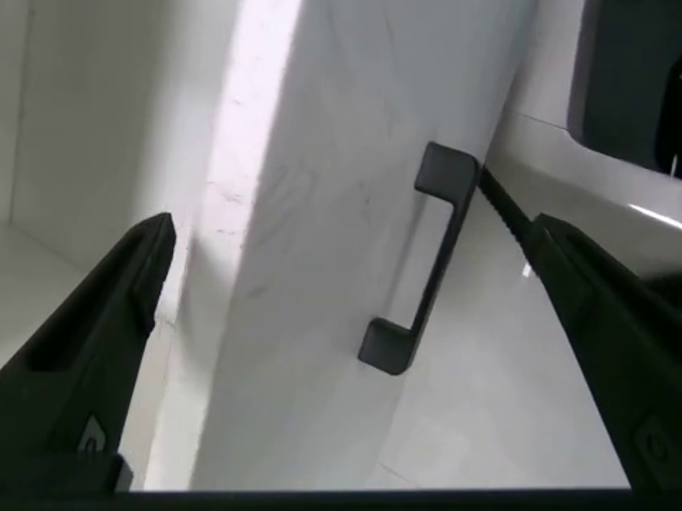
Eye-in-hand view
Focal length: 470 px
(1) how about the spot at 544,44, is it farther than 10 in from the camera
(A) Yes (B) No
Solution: (A)
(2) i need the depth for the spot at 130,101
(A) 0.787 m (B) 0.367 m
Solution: (B)
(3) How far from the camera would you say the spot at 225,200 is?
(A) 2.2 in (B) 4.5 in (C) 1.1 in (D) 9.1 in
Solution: (B)
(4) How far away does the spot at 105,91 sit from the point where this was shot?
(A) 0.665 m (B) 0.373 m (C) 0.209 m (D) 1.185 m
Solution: (B)
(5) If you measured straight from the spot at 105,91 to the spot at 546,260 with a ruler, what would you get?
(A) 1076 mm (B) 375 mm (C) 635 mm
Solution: (B)
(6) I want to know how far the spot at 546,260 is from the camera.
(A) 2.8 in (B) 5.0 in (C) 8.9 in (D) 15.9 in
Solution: (B)
